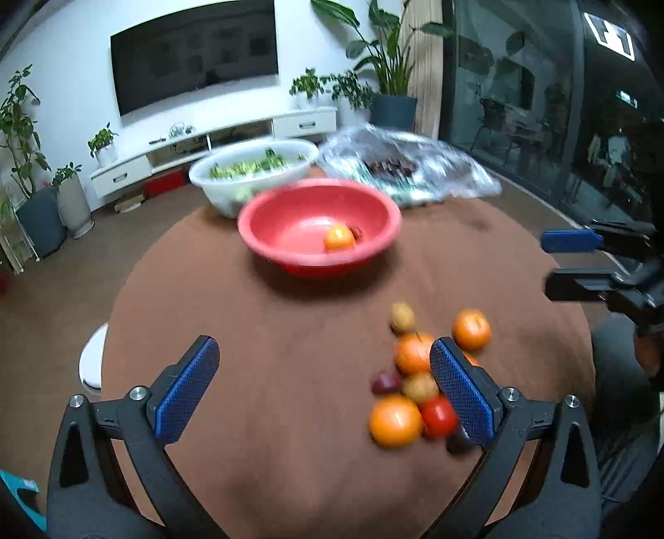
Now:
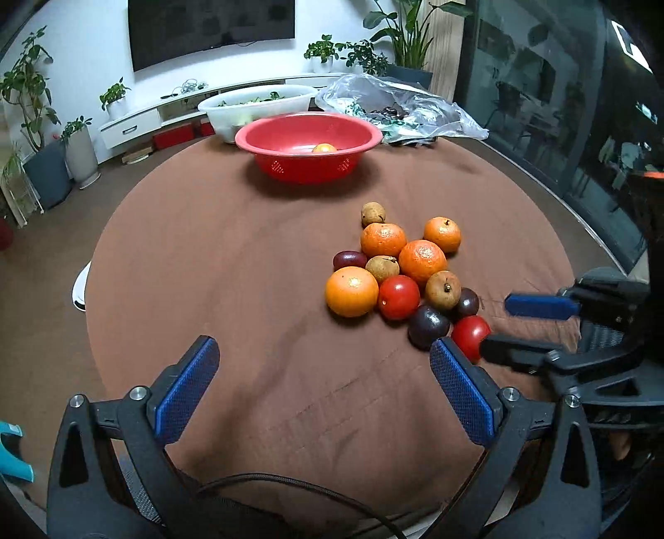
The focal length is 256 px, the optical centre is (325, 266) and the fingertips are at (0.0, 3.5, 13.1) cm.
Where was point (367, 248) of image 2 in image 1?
[404, 369]
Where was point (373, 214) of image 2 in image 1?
[405, 324]
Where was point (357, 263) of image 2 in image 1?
[396, 389]
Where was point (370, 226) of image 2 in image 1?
[404, 341]
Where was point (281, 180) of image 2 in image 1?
[296, 277]
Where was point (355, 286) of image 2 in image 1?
[401, 423]
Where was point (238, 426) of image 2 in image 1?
out of view
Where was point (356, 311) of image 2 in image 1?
[403, 443]
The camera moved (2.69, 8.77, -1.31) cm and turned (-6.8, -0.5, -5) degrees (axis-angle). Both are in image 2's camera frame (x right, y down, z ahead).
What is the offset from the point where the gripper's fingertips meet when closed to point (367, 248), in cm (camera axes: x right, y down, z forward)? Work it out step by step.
Same point in image 1: (404, 369)
Lens distortion: too large to triangulate
Estimated depth ≈ 22.9 cm
Right of the camera ≈ 3.9 cm
Down from the camera ≈ -1.5 cm
Offset = (right, down, depth) - fingertips = (3.9, -1.5, 22.9) - (0.0, 3.5, 13.1) = (3.9, -5.0, 9.8) cm
Would the fingertips close on that exact spot? no
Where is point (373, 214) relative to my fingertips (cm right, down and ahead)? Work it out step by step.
Same point in image 1: (405, 324)
Lens distortion: small
Corrected for the turn = (405, 324) rotated by (6.8, 0.5, 5) degrees = (402, 300)
Disparity in y = 300 - 214 = 86 px
Pixels from centre = 300 - 266 = 34 px
Depth = (focal length × move down - pixels from centre × move ahead) / disparity = (256 × 8.77 - 34 × (-1.31)) / 86 = (2245.12 - (-44.54)) / 86 = 2289.66 / 86 = 26.6 cm
Right of the camera = (x - centre x) × depth / focal length = (373 - 325) × 26.6 / 256 = 5.0 cm
Down from the camera = (y - centre y) × depth / focal length = (214 - 266) × 26.6 / 256 = -5.4 cm
Offset = (right, down, depth) - fingertips = (5.0, -5.4, 26.6) - (0.0, 3.5, 13.1) = (5.0, -8.9, 13.5) cm
Would the fingertips close on that exact spot? no
